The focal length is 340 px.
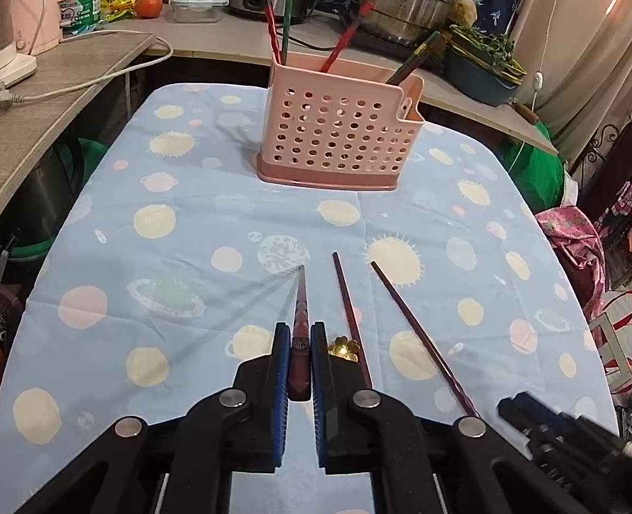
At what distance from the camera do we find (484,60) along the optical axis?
0.66 m

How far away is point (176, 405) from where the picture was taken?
0.22 meters

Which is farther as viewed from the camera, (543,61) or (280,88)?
(543,61)

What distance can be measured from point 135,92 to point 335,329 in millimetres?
700

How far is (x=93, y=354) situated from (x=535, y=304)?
19.27 inches

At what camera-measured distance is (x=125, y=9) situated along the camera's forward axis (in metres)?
0.61

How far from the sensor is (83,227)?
29.2 cm

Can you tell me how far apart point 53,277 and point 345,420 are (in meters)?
0.31

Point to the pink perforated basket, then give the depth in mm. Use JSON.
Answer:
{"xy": [338, 133], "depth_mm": 359}

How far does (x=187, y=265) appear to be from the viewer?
0.30 m

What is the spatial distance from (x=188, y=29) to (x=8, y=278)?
65.7 cm

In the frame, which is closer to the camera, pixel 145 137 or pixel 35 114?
pixel 35 114

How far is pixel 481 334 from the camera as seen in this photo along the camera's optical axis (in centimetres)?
32.8

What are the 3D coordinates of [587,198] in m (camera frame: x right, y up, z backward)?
(1.180, 0.237, -1.109)

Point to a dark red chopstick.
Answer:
[301, 310]

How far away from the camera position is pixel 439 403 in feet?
0.89

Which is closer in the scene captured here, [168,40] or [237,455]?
[237,455]

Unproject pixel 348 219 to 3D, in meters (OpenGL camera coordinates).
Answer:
(0.038, 0.043, -0.385)

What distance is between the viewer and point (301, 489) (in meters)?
0.21
